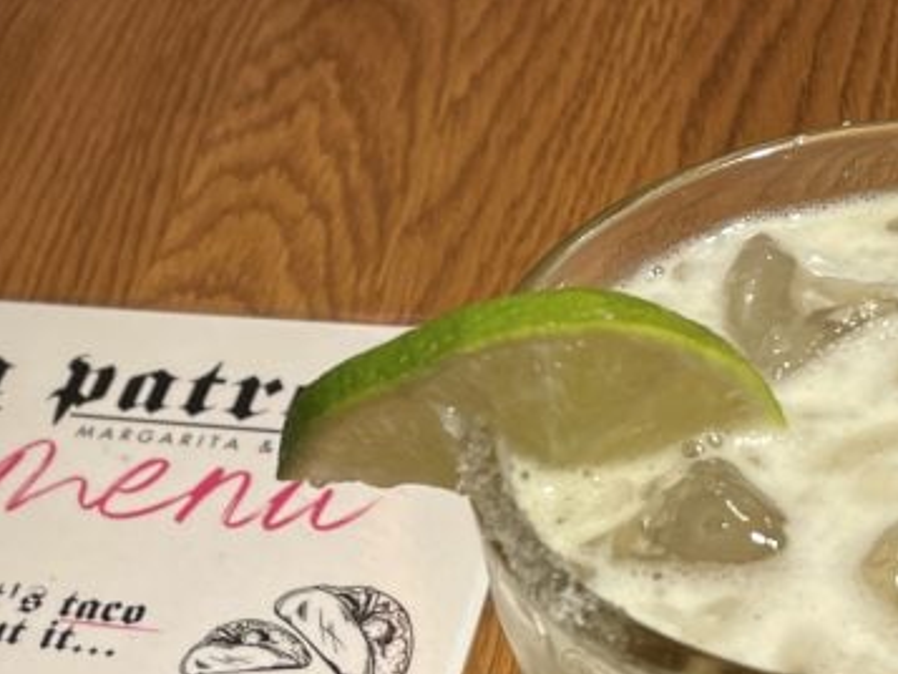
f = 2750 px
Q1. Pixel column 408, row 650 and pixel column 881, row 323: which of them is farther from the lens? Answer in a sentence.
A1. It's pixel column 408, row 650.

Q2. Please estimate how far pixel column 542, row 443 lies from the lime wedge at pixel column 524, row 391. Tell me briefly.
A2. Around 1.0 cm.

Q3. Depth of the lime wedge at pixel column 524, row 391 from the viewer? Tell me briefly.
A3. 27.2 cm or so.

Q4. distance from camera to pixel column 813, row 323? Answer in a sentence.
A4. I'd say 29.2 cm.

